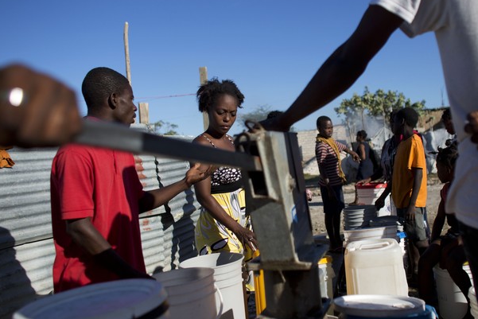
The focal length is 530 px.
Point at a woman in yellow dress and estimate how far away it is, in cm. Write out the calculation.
Position in the image: (225, 180)
Endpoints: (217, 79), (225, 250)
Size in pixels = √((225 − 217)² + (250 − 79)²) = 171 px
Physical size ≈ 96.7 cm
Depth = focal length × physical size ÷ size in pixels = 530 × 96.7 ÷ 171 = 299.7 cm
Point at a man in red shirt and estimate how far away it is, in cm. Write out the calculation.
Position in the image: (102, 196)
Endpoints: (93, 282), (115, 71)
Size in pixels = √((115 − 93)² + (282 − 71)²) = 212 px
Physical size ≈ 74.8 cm
Depth = focal length × physical size ÷ size in pixels = 530 × 74.8 ÷ 212 = 187.0 cm
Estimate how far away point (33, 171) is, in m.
3.160
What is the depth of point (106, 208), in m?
1.903
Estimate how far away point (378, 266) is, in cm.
247.7
